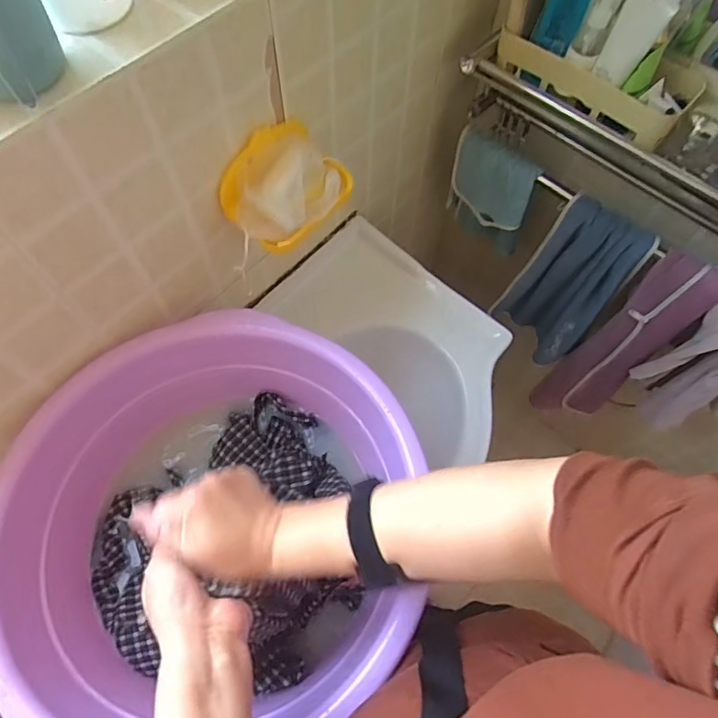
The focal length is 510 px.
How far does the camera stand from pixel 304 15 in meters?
0.50

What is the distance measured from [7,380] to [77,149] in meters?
0.24

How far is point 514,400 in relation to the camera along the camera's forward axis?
137.8cm

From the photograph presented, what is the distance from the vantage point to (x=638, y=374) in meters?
0.85

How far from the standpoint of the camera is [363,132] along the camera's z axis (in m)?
0.70

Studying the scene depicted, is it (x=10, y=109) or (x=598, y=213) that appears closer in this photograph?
(x=10, y=109)

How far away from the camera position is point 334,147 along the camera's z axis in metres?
0.67

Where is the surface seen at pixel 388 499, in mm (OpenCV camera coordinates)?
(22, 103, 380)

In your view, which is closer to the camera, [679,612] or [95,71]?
[679,612]

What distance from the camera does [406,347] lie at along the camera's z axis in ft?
2.57

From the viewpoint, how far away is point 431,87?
76.7 cm

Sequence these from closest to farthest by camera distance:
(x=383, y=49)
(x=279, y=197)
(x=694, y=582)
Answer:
(x=694, y=582)
(x=279, y=197)
(x=383, y=49)

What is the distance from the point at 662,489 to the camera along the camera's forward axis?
0.27m

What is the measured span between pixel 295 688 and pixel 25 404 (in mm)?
399

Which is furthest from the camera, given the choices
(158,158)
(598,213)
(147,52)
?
(598,213)

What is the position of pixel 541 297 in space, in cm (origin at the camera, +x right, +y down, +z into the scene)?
(32.5, -11.0, 91.6)

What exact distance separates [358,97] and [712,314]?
55.9cm

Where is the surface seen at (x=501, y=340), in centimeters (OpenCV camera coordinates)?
(20.7, -2.7, 74.4)

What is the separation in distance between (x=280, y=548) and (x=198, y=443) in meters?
0.30

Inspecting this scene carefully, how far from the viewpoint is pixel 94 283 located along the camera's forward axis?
50.3 centimetres

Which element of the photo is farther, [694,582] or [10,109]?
[10,109]

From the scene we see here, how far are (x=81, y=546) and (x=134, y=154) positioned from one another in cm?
42.2

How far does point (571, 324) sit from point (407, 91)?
18.39 inches
